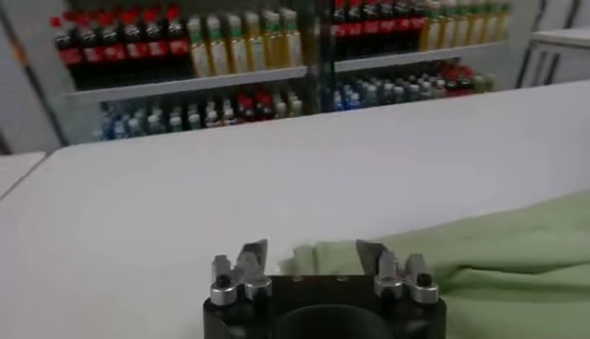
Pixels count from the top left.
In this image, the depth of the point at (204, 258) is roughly 11.6 inches.
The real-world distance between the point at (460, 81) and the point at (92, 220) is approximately 61.9 inches.
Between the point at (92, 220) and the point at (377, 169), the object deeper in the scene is the point at (377, 169).
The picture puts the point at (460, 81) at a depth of 56.6 inches.
